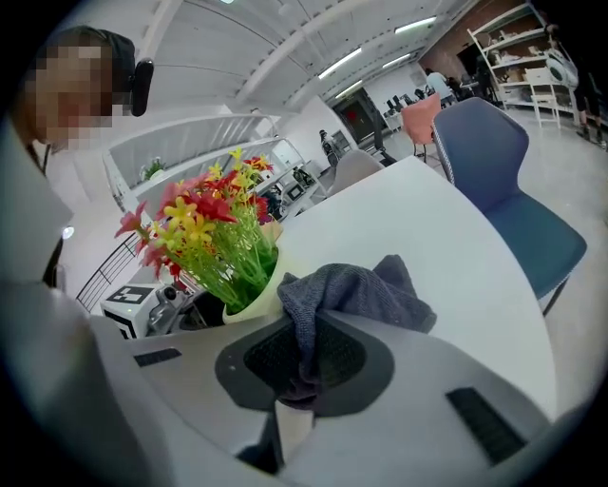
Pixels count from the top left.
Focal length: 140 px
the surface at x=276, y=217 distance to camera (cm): 127
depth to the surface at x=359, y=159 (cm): 88
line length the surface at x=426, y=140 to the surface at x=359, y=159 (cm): 162
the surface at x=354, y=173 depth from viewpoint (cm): 95
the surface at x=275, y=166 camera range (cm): 216
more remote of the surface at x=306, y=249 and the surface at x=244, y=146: surface at x=244, y=146
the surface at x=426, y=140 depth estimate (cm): 142
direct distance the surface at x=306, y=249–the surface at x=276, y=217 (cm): 101
